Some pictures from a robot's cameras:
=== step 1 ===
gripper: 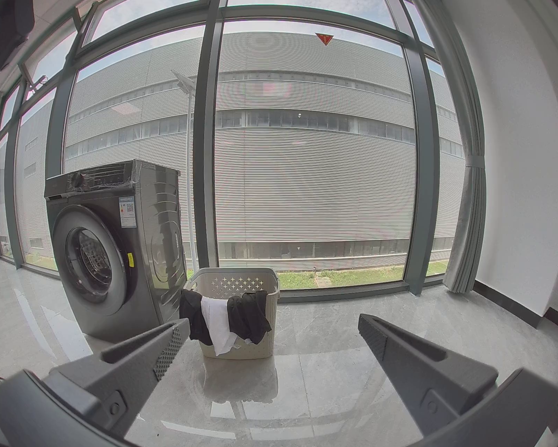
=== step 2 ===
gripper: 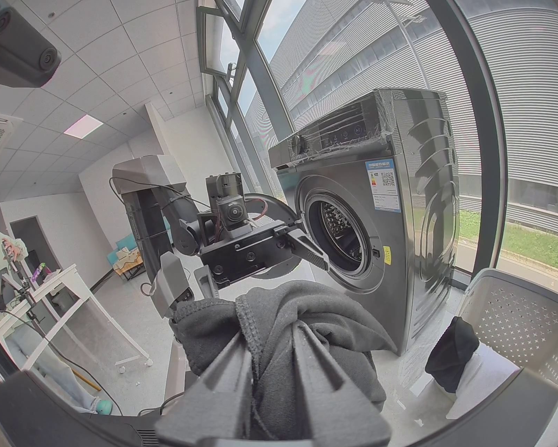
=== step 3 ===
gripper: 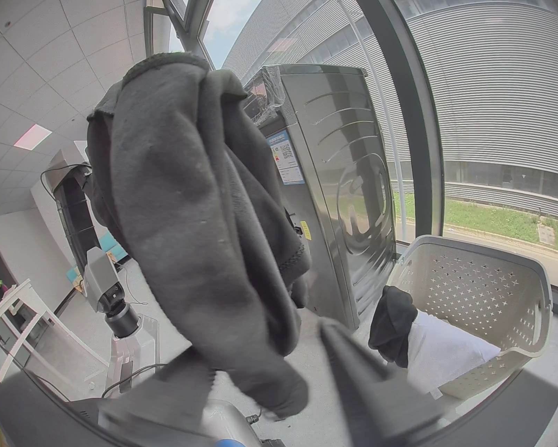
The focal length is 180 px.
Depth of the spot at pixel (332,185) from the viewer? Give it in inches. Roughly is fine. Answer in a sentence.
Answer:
The spot at pixel (332,185) appears at a camera distance of 15 in.
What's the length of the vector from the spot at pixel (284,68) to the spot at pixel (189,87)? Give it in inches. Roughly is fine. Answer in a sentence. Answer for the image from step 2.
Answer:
distance from the spot at pixel (284,68) to the spot at pixel (189,87) is roughly 114 in
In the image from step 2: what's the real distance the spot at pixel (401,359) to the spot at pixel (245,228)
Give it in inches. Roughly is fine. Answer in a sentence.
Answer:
The estimated distance from the spot at pixel (245,228) to the spot at pixel (401,359) is 30 in.
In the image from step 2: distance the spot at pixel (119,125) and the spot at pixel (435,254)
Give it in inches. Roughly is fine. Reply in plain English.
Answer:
Straight-line distance, the spot at pixel (119,125) to the spot at pixel (435,254): 190 in.
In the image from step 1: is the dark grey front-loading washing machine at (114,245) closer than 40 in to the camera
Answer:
Yes
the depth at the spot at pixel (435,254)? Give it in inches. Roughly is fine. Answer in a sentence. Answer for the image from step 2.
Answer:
The camera sees the spot at pixel (435,254) at a depth of 16 in.
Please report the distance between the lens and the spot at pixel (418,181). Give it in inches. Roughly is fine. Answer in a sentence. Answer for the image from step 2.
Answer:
Measured from the camera, the spot at pixel (418,181) is 13 in away.
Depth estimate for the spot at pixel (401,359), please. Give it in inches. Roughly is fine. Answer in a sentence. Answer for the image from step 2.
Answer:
The scene depth at the spot at pixel (401,359) is 20 in.
